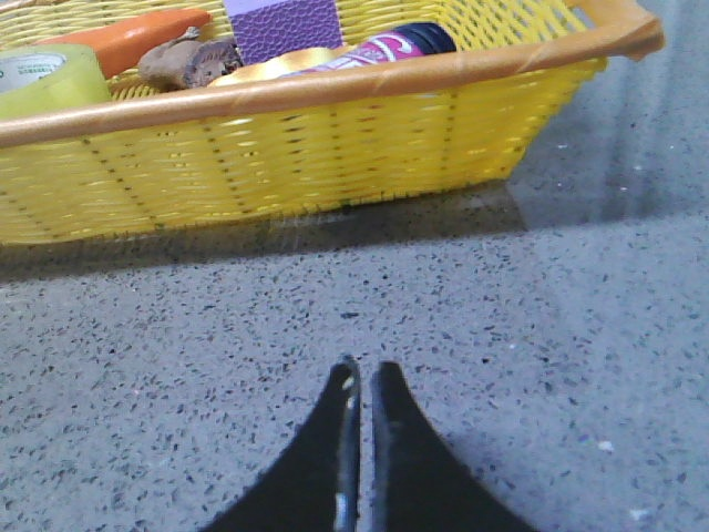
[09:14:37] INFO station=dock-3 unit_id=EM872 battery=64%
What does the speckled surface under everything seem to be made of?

Polished stone, perhaps granite

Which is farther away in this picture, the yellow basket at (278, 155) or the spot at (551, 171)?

spot at (551, 171)

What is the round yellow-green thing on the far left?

It looks like a roll of tape.

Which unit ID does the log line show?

EM872

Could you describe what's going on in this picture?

A yellow woven basket with a tan rim sits on a speckled grey surface, holding a mix of colourful items such as a purple block, an orange object and a yellow-green roll. Two dark gripper fingers reach in from the bottom of the view, with nothing between them.

